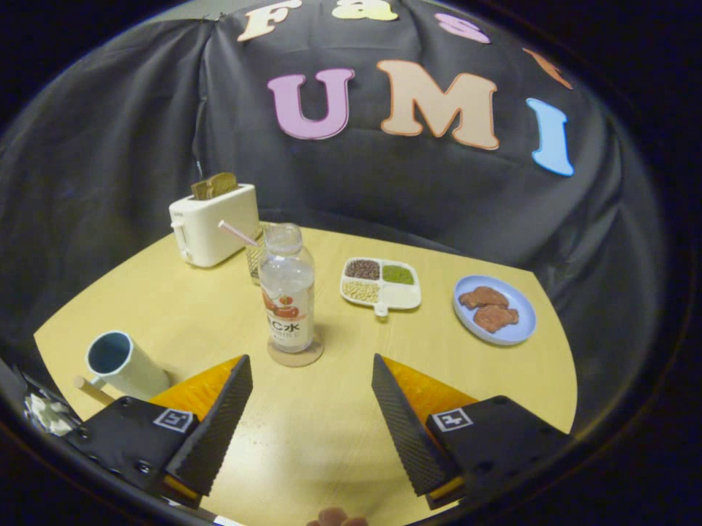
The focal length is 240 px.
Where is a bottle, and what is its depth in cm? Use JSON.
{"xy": [287, 289], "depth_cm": 24.8}
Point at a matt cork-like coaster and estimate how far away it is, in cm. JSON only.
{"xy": [295, 359], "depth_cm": 32.7}
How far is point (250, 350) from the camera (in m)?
0.34
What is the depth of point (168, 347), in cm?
33.1
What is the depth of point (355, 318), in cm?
39.9
